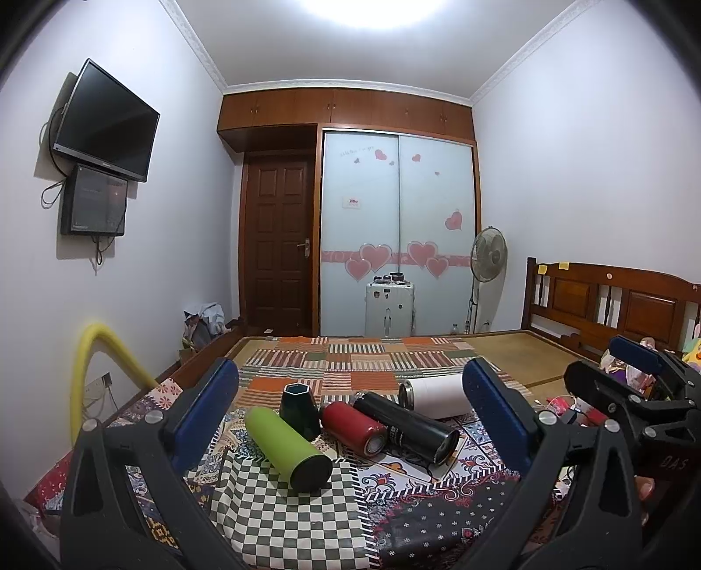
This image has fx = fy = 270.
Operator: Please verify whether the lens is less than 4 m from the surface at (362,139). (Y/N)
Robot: Y
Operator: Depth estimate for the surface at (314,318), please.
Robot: 2.33 m, roughly.
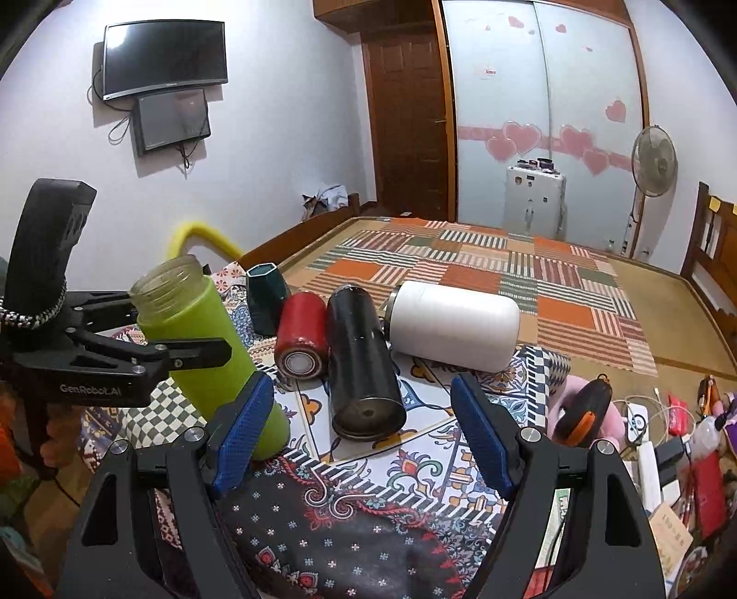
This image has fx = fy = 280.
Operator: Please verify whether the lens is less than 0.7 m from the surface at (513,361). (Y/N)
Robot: Y
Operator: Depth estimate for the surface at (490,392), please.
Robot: 0.27 m, roughly.
